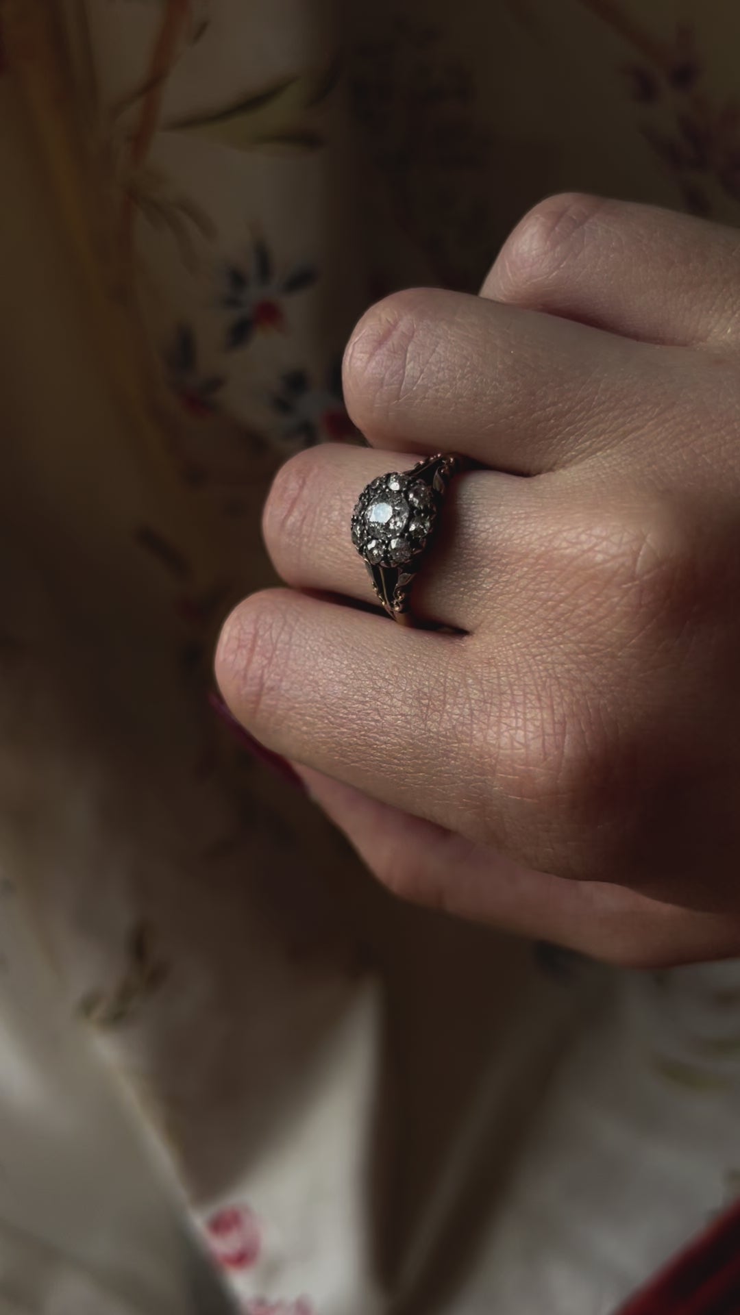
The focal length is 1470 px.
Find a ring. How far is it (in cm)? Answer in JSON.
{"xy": [401, 527], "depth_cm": 17.1}
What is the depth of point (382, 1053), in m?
0.235
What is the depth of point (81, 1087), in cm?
22.0
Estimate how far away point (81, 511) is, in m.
0.220
